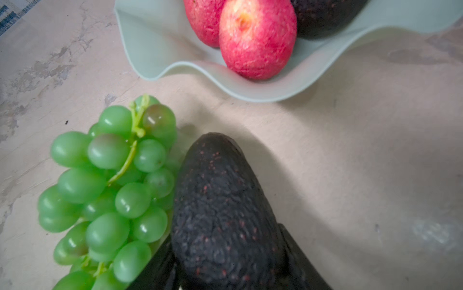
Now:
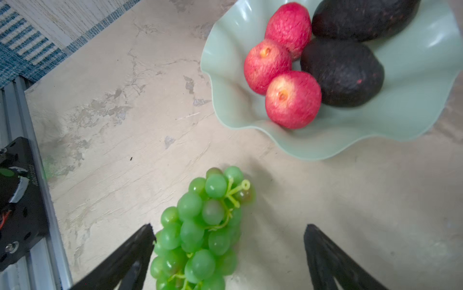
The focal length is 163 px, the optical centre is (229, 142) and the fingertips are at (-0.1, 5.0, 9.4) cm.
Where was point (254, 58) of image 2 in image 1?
out of view
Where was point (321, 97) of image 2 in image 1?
[296, 18]
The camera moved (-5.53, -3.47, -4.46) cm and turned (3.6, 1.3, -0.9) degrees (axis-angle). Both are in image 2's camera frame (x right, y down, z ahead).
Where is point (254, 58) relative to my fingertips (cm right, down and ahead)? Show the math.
Match in image 1: out of view, so can't triangulate
Depth by eye ≈ 18.1 cm
Right of the camera ≈ 2.8 cm
Down from the camera ≈ -8.8 cm
From the fingertips = (right, down, depth) - fingertips = (2.8, -8.8, 18.1) - (-0.1, 5.0, 9.4) = (2.9, -13.8, 8.7) cm
Between the fingers? no
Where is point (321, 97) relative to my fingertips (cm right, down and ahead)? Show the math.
Match in image 1: (296, 18)
Lens distortion: small
Corrected for the turn = (296, 18) rotated by (-3.6, -1.3, 0.9) degrees = (291, 35)
Shift in y = 35 - 97 = -62 px
Pixels from centre = 35 - 142 = -107 px
Depth = (focal length × move down - pixels from centre × move ahead) / shift = (163 × (-3.47) - (-107) × (-4.46)) / (-62) = (-565.61 - 477.22) / (-62) = -1042.83 / (-62) = 16.8 cm
Right of the camera ≈ 9.5 cm
Down from the camera ≈ -4.4 cm
From the fingertips = (right, down, depth) - fingertips = (9.5, -4.4, 16.8) - (-0.1, 5.0, 9.4) = (9.6, -9.4, 7.4) cm
Between the fingers? no
